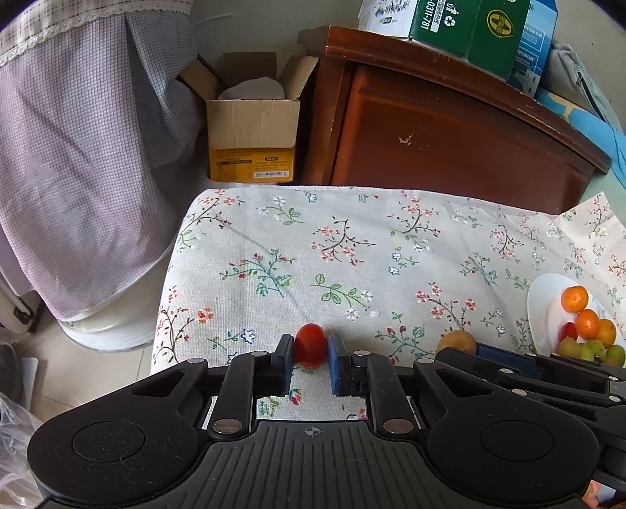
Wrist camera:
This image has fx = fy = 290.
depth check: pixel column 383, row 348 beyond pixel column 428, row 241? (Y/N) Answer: N
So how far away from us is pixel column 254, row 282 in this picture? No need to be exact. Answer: About 8 inches
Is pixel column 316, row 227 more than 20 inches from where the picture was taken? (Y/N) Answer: N
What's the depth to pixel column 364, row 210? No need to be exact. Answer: About 11 inches
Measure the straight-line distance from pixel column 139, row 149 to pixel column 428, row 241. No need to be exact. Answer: About 13 inches
